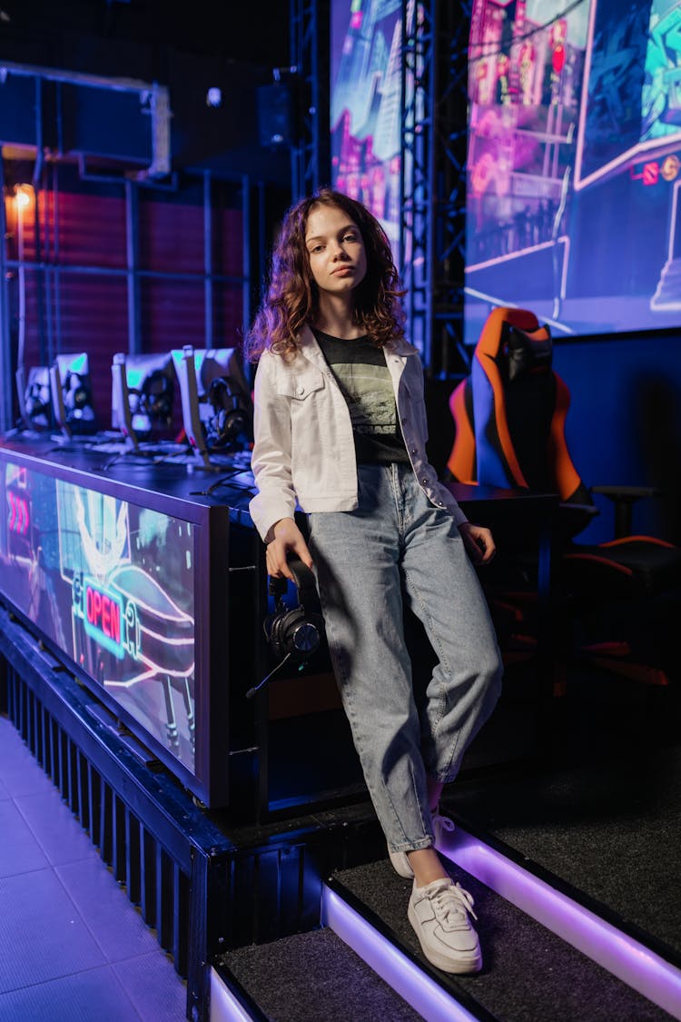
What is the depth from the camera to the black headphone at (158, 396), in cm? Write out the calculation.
Edge pixels: (168, 365), (168, 427)
True size parallel to the image plane ≈ 24.6 cm
Size in the image = 427 - 365 = 62 px
Focal length ≈ 920 px
Depth = focal length · true size / size in the image = 920 · 24.6 / 62 = 365.0 cm
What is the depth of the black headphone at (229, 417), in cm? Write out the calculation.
Edge pixels: (227, 377), (227, 449)
True size parallel to the image plane ≈ 24.2 cm
Size in the image = 449 - 377 = 72 px
Depth = focal length · true size / size in the image = 920 · 24.2 / 72 = 309.2 cm
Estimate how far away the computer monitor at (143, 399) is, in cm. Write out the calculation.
Edge pixels: (136, 355), (136, 445)
True size parallel to the image plane ≈ 36.0 cm
Size in the image = 445 - 355 = 90 px
Depth = focal length · true size / size in the image = 920 · 36.0 / 90 = 368.0 cm
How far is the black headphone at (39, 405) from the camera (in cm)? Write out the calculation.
Edge pixels: (37, 380), (37, 427)
True size parallel to the image plane ≈ 25.5 cm
Size in the image = 427 - 380 = 47 px
Depth = focal length · true size / size in the image = 920 · 25.5 / 47 = 499.1 cm
